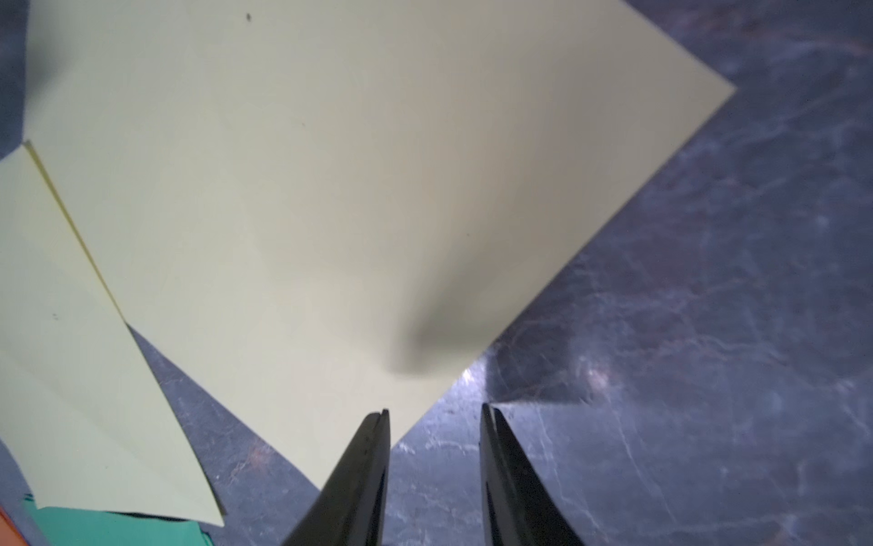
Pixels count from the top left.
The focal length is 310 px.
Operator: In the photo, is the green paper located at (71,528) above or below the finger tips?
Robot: Below.
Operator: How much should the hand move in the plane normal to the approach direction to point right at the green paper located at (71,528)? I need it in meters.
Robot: Left by 0.265 meters, down by 0.175 meters.
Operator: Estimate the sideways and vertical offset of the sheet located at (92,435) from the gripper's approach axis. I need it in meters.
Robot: Left by 0.198 meters, down by 0.076 meters.
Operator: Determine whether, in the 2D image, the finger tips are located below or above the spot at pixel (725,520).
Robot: Above.
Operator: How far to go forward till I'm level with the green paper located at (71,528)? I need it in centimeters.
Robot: ~5.5 centimeters.
